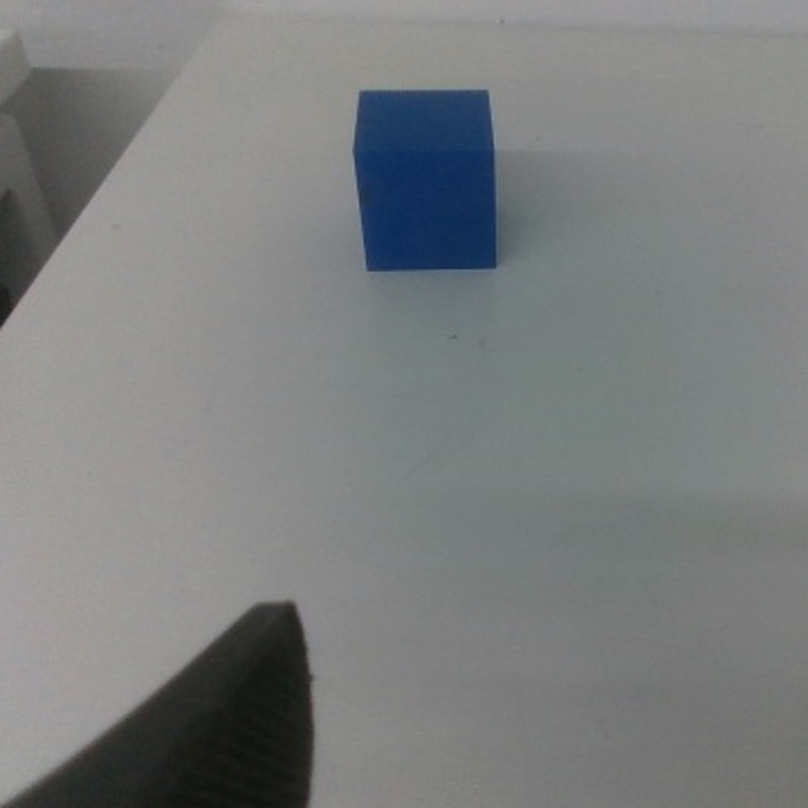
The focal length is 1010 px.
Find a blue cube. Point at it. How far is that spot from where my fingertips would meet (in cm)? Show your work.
Where the fingertips would meet: at (586, 653), depth ~ 11.9 cm
Blue cube: at (425, 126), depth ~ 37.6 cm
Forward = object depth - fingertip depth = 37.6 - 11.9 = 25.7 cm
Right of the fingertips ~ -5.1 cm
Down from the fingertips ~ -13.3 cm
Straight-line distance = sqrt(forward**2 + right**2 + down**2) = sqrt(25.7**2 + (-5.1)**2 + (-13.3)**2) = 29.4 cm
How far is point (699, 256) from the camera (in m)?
0.404
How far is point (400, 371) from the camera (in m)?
0.347
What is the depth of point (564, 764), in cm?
23.6
